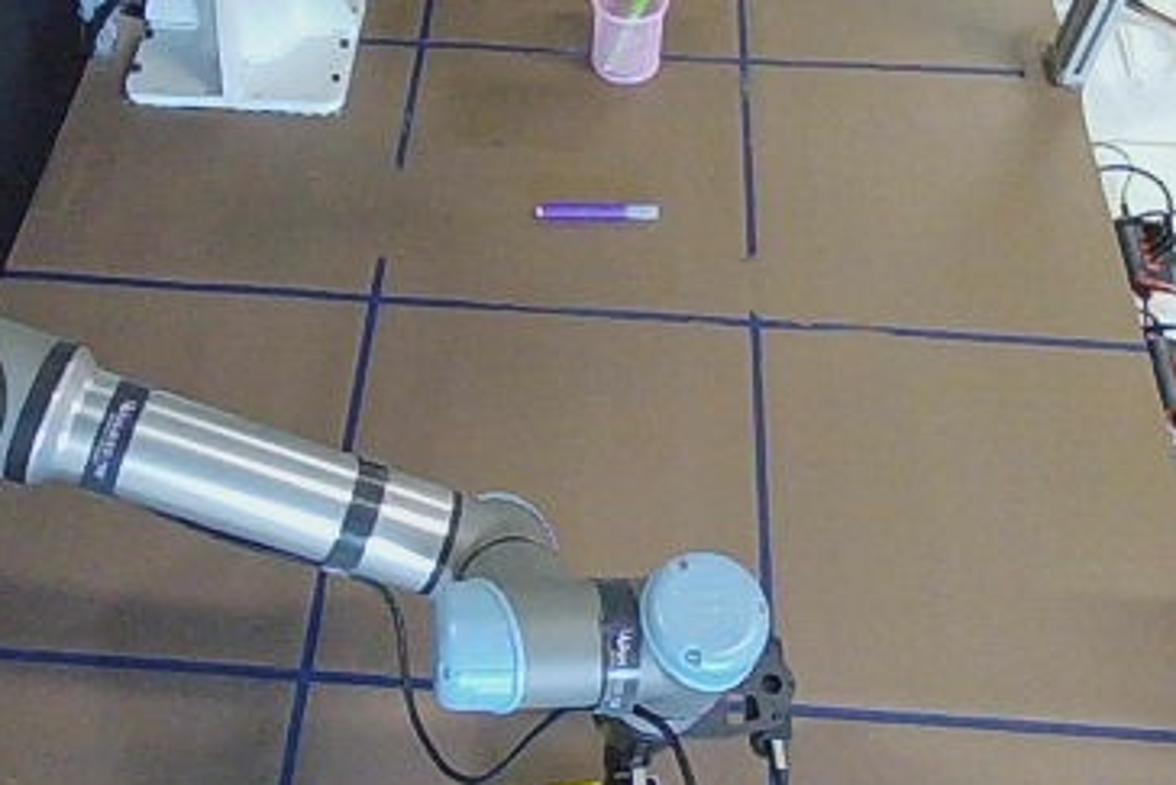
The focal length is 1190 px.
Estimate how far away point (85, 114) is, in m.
1.405
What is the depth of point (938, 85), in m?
1.443
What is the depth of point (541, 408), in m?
1.177
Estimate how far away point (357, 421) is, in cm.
116.7
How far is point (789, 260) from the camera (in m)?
1.286
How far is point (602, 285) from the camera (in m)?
1.264
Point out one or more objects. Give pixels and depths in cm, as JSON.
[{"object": "purple highlighter pen", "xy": [544, 211], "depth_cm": 132.0}]
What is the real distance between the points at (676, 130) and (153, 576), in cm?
75.9
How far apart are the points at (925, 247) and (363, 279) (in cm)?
60.9
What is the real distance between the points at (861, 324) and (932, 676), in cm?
37.0
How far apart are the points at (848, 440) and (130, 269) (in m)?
0.763
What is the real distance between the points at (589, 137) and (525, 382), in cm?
34.9
